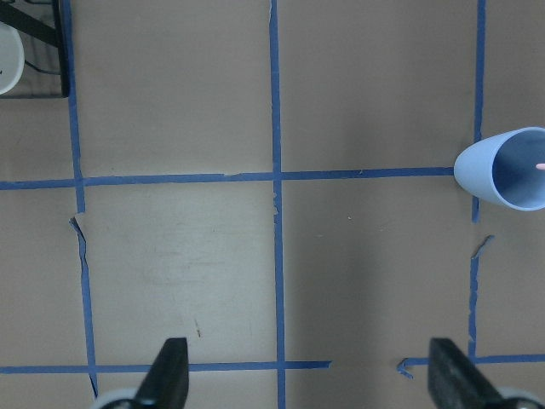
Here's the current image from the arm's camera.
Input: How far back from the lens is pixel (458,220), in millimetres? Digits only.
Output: 483
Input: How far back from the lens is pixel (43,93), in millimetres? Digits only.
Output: 467
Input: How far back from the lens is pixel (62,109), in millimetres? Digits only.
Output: 471
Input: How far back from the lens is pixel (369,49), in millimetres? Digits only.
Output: 462
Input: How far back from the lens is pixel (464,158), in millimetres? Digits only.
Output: 445
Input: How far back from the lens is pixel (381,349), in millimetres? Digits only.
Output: 502
